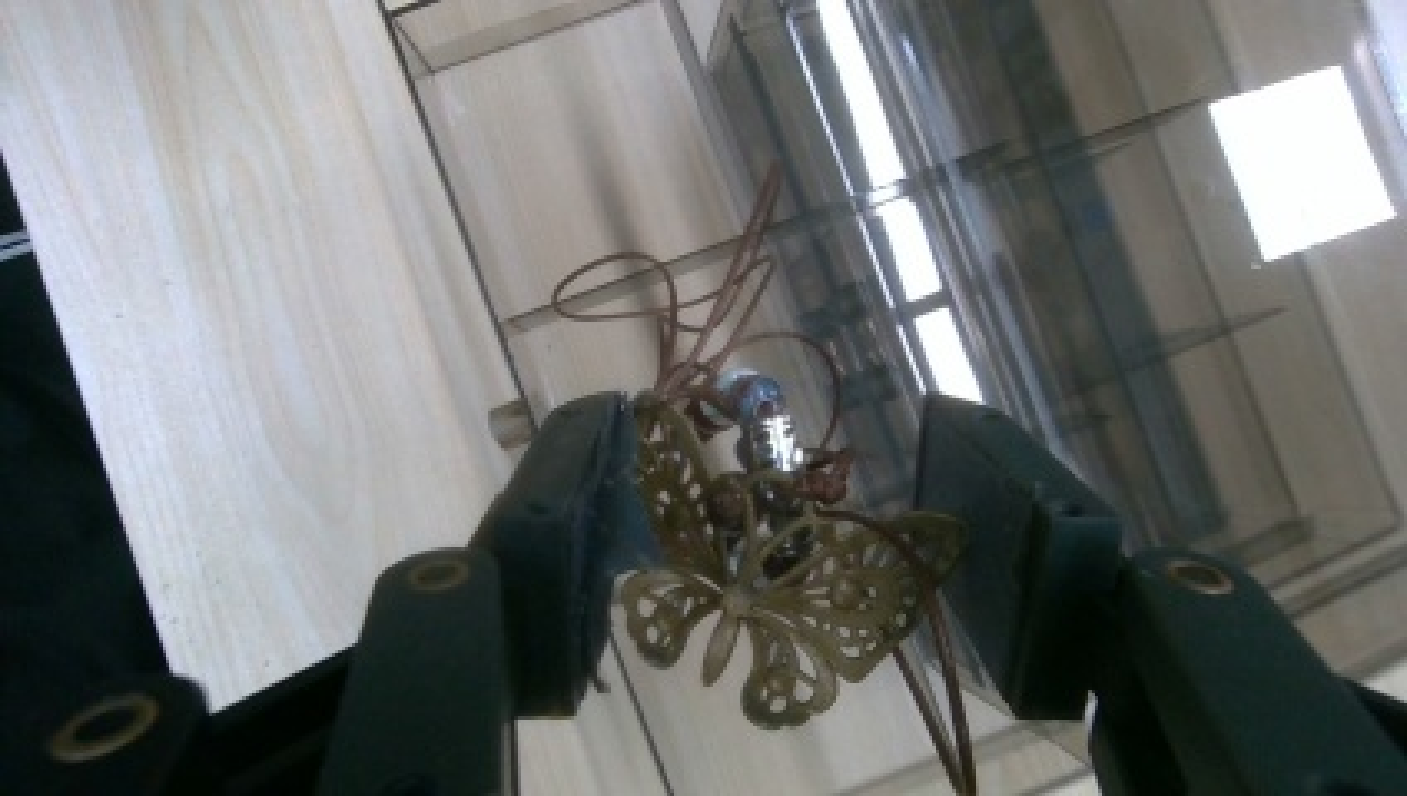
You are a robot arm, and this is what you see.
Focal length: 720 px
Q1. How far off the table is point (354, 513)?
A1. Its height is 0 millimetres.

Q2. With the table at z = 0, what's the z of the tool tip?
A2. I'd estimate 141 millimetres.

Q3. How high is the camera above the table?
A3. The camera is at 251 millimetres.

